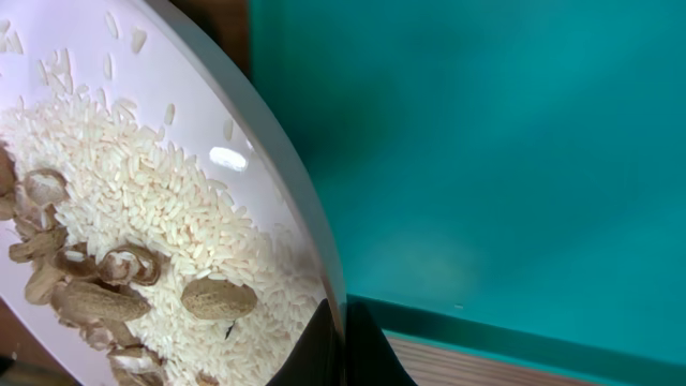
Prompt: From where this photo was taken, how far away is point (x=553, y=125)? Reply in plain English.
Response: 17.6 cm or so.

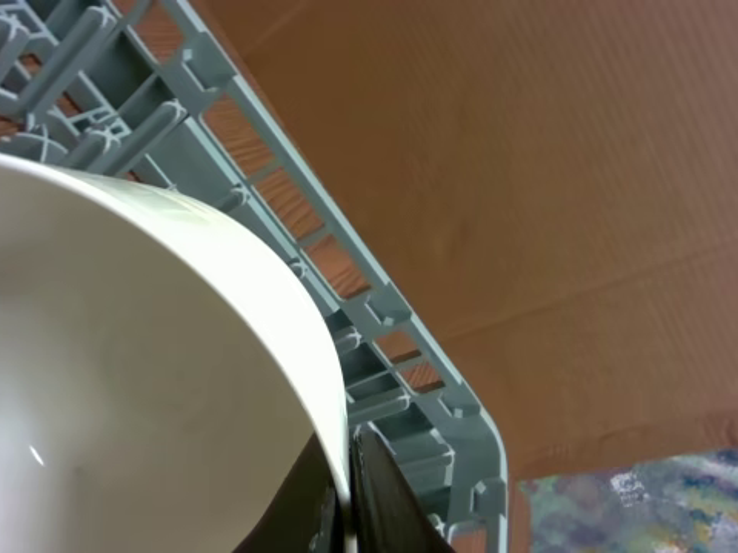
Prompt: From where this photo was taken, how far away is point (x=454, y=486)? Reply in plain English.
Response: 36.9 cm or so.

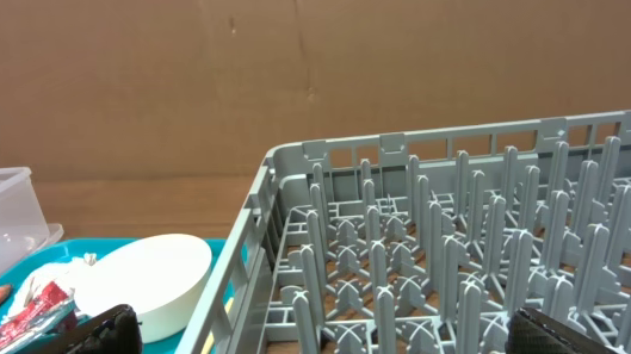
Prompt: From where this photo was taken, how far away is point (x=162, y=31)? Reply in plain English.
Response: 59.6 cm or so.

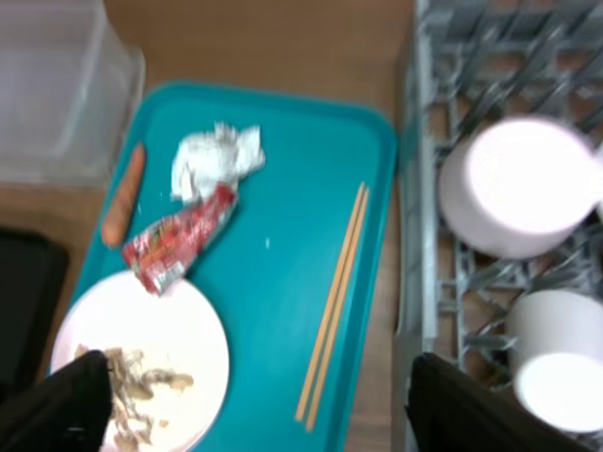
Prompt: From where this photo was taken, how far away is point (x=430, y=222)? Reply in plain English.
Response: 32.1 cm or so.

